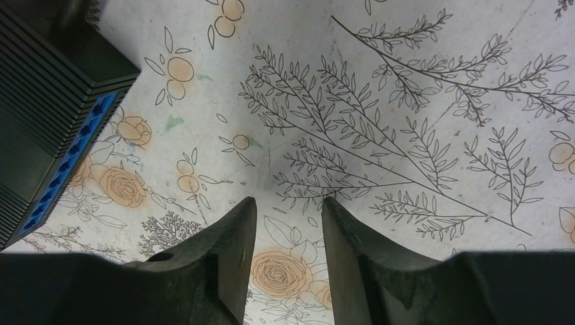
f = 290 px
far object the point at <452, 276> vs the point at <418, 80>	The point at <418, 80>
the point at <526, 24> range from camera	105 mm
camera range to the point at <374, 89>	124 mm
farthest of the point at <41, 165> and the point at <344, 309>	The point at <41, 165>
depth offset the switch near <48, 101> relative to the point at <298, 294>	-65 mm
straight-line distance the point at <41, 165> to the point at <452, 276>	173 mm
